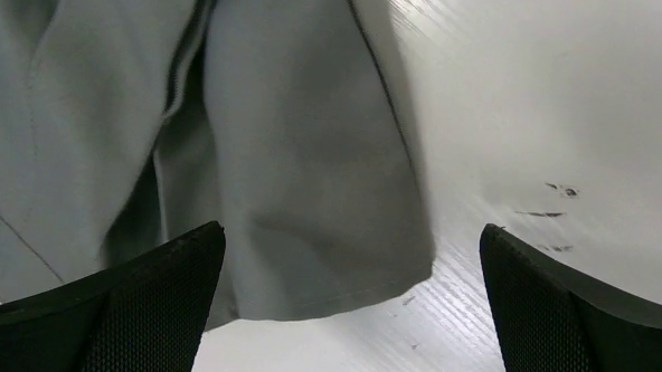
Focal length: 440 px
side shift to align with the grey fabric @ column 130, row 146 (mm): 84 left
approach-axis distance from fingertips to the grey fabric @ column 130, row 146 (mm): 32
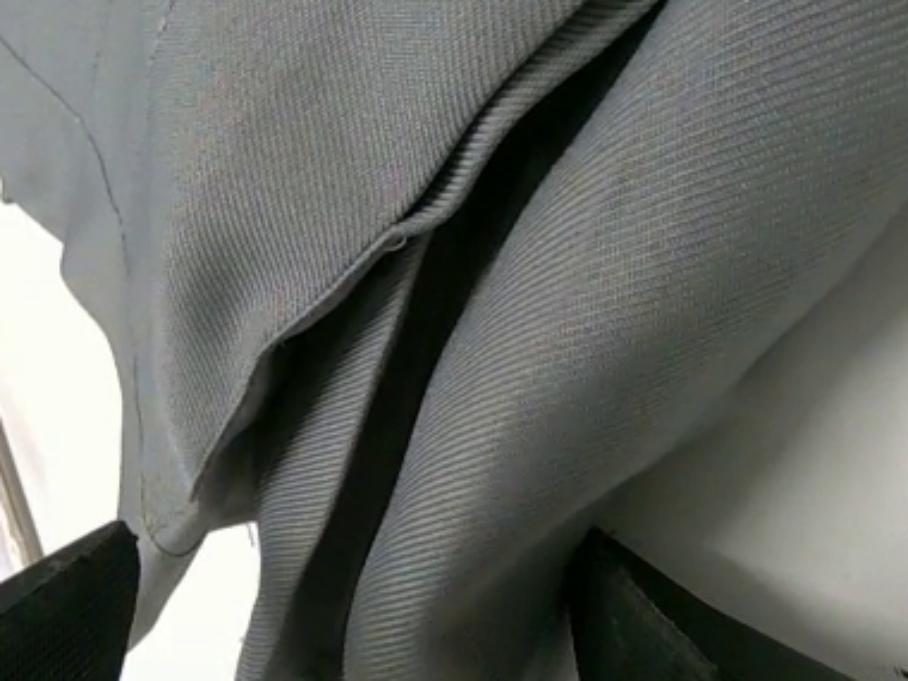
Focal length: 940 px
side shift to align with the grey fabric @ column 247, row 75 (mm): 10 left
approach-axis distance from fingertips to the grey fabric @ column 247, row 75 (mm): 19
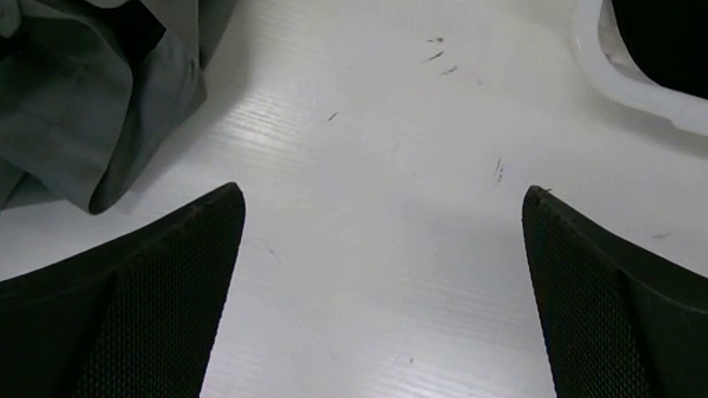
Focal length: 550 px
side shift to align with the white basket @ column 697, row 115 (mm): 155 right
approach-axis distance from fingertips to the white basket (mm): 101
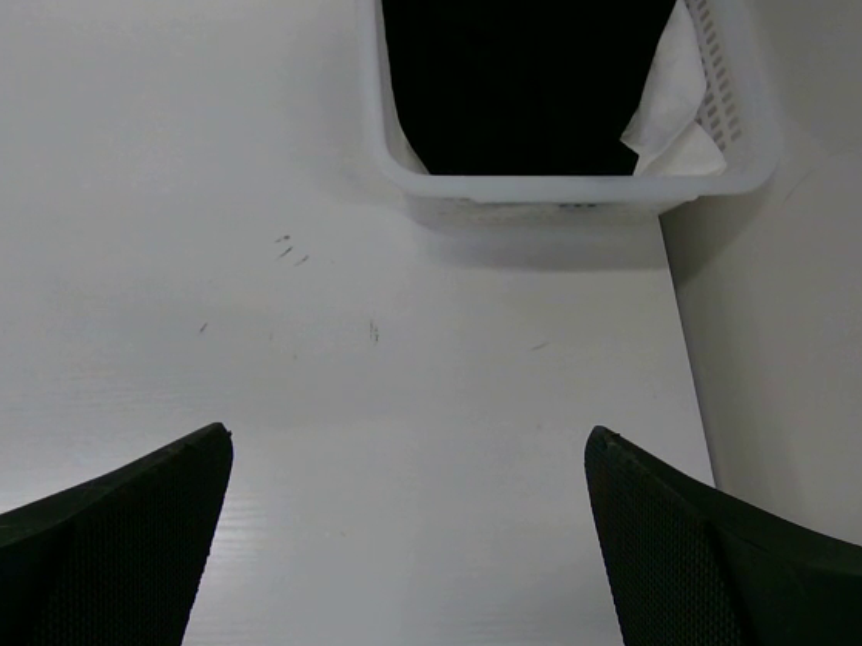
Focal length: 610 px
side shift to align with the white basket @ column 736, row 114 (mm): 220 right
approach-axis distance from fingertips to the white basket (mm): 326
